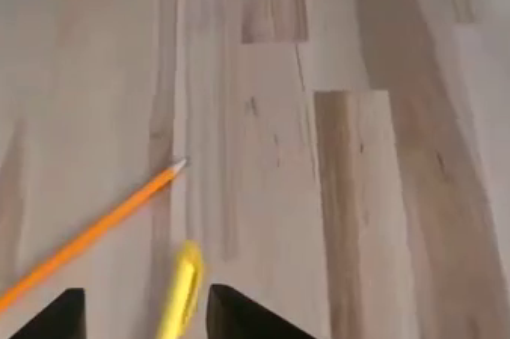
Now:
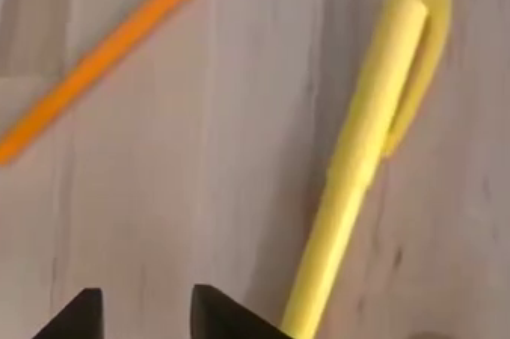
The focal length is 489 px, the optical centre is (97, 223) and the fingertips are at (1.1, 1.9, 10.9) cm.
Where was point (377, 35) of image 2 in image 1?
[173, 278]
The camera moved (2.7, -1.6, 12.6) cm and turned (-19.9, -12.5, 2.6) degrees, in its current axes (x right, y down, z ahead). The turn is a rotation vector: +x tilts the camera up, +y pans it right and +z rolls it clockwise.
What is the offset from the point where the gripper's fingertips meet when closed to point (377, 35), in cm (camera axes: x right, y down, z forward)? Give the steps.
In image 1: (173, 278)
Lens distortion: small
Without the rotation = (173, 278) rotated by (19.9, 12.5, -2.6) degrees = (291, 97)
Disparity in x = 291 - 377 = -86 px
Pixels from centre = 291 - 97 = 194 px
Depth = (focal length · move right - pixels from centre · move ahead) / disparity = (489 · 2.7 - 194 · 12.6) / (-86) = (1320.3 - 2444.4) / (-86) = -1124.1 / (-86) = 13.1 cm
Right of the camera = (x - centre x) · depth / focal length = (377 - 97) · 13.1 / 489 = 7.5 cm
Down from the camera = (y - centre y) · depth / focal length = (35 - 223) · 13.1 / 489 = -5.0 cm
From the fingertips = (right, down, depth) - fingertips = (7.5, -5.0, 13.1) - (1.1, 1.9, 10.9) = (6.4, -6.9, 2.2) cm
Between the fingers? no
